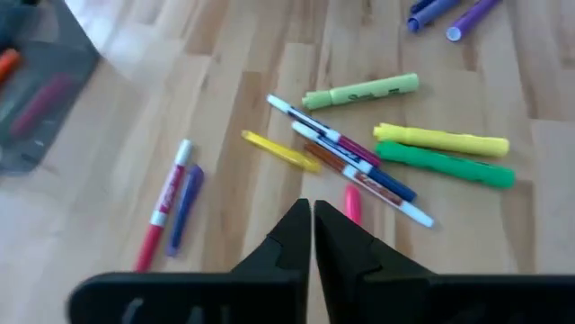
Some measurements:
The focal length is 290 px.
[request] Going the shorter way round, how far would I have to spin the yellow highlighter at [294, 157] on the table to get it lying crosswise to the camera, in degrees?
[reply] 28°.
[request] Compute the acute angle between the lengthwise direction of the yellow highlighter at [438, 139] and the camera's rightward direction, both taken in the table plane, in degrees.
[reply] 12°.
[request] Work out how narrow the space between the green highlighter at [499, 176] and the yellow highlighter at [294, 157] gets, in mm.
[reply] 54 mm.
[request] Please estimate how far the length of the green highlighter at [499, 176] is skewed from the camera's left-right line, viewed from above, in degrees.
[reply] 18°.
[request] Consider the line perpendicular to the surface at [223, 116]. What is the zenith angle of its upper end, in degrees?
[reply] 0°.
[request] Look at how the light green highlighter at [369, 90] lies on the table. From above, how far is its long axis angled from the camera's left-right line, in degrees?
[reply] 10°.
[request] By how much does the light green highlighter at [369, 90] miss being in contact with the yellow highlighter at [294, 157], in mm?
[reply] 48 mm.
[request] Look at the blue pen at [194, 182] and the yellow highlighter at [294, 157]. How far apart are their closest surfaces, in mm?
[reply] 54 mm.
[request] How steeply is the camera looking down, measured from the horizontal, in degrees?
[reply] 66°.
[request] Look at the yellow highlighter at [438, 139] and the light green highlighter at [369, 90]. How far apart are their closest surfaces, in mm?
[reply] 35 mm.
